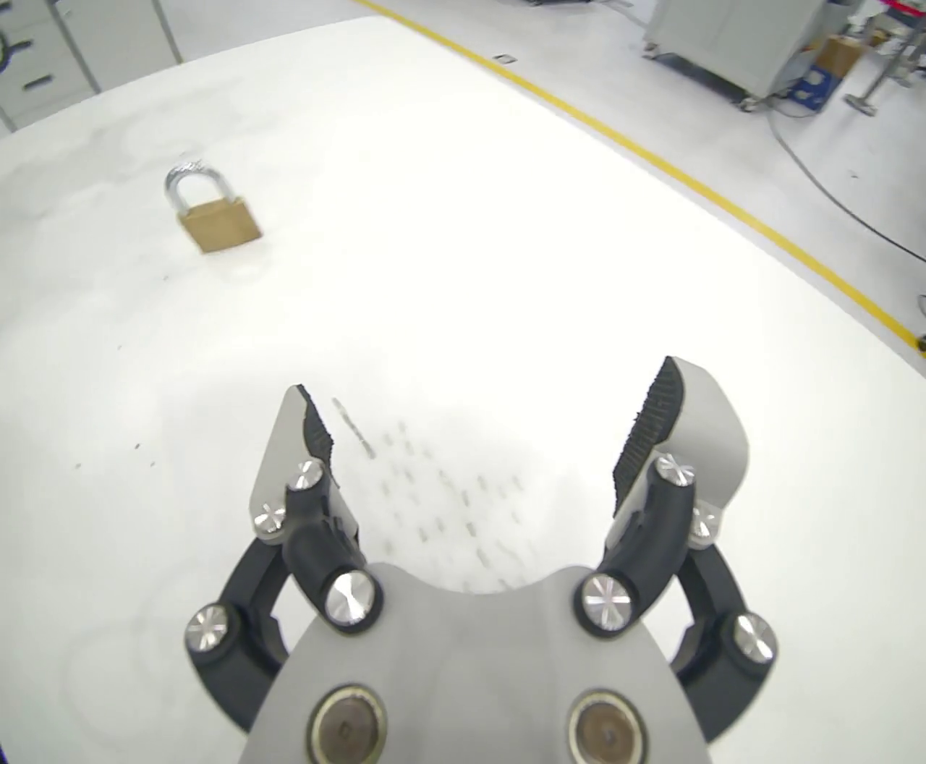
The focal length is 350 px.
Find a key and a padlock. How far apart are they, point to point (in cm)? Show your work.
Key: pixel (353, 428), depth ≈ 19.1 cm
Padlock: pixel (218, 223), depth ≈ 23.8 cm
Offset in the image plane ≈ 18.1 cm
Depth offset = 23.8 − 19.1 = 4.7 cm
Straight-line distance = √(offset in the image plane² + depth offset²) = √(18.1² + 4.7²) = 18.7 cm
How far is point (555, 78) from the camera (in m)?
2.043
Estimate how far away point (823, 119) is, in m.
2.242
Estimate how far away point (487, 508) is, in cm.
17.5
